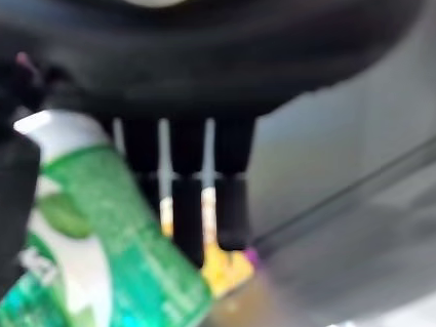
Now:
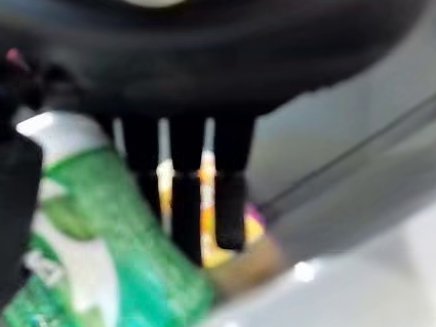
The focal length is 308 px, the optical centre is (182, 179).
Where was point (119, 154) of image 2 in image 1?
on the gripper
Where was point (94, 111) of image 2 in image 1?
on the gripper
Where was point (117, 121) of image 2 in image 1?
on the gripper
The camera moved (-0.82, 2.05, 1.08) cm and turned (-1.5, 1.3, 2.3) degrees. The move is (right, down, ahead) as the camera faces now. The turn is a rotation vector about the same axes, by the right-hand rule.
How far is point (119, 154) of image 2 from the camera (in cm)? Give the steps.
In image 1: it moves with the camera, so can't triangulate
Depth ≈ 8.8 cm
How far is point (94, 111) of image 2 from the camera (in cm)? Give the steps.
In image 1: it moves with the camera, so can't triangulate
Depth ≈ 9.1 cm
